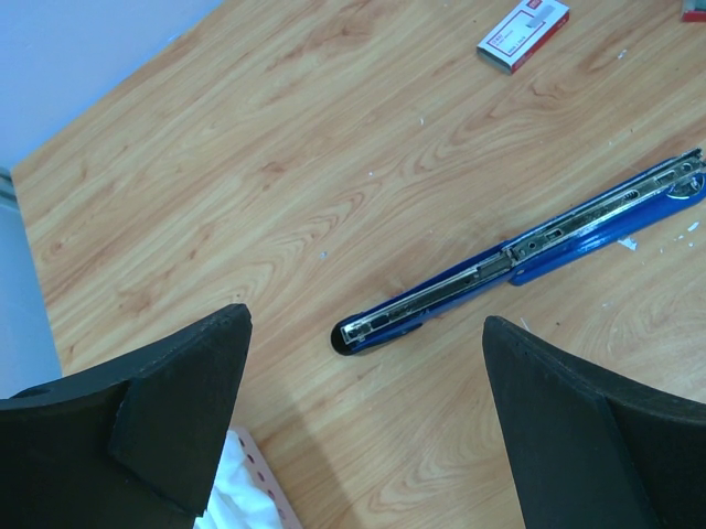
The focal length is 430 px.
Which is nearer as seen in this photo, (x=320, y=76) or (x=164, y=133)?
(x=320, y=76)

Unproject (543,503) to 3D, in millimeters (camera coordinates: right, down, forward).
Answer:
(44, 57, 103)

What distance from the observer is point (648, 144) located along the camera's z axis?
0.318m

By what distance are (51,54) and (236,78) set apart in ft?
0.664

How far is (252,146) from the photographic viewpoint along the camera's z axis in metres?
0.429

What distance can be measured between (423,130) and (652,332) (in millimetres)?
235

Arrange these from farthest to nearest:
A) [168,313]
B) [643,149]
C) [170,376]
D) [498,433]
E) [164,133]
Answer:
[164,133] > [168,313] > [643,149] > [498,433] > [170,376]

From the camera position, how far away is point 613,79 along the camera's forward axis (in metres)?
0.339

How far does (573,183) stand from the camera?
0.327 m

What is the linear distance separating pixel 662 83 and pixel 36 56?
23.50 inches

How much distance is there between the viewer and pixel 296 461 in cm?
33.3

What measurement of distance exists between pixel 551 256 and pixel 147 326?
35.9cm

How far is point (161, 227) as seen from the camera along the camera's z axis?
1.429ft

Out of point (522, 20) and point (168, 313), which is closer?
point (522, 20)

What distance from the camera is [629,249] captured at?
0.303m

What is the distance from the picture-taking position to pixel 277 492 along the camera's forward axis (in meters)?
0.317

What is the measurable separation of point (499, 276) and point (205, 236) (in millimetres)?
274

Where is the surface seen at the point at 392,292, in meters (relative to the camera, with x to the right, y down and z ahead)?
(0.026, 0.019, 0.347)

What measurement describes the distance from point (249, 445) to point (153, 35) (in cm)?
46.5

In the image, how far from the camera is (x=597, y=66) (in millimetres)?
346

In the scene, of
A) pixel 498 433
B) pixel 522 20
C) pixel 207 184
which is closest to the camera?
pixel 498 433

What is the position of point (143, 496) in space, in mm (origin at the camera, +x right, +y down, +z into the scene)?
(-42, 45, 83)

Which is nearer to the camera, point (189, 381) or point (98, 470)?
point (98, 470)
